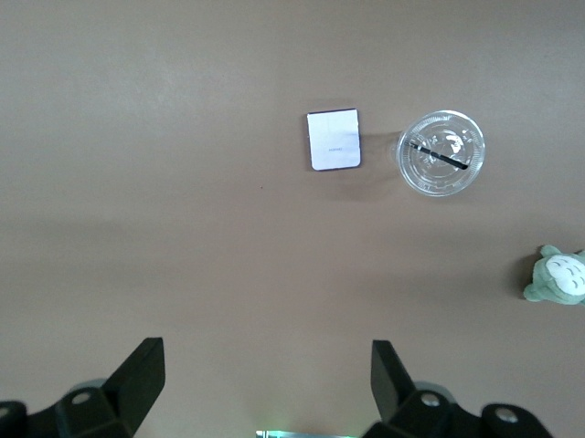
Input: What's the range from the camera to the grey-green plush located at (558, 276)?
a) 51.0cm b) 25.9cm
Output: a
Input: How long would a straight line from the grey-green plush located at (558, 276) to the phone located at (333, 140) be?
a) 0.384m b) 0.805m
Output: a
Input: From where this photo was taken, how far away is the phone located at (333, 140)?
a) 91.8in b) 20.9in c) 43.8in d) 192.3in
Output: b
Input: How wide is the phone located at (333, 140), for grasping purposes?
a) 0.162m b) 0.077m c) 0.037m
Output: b
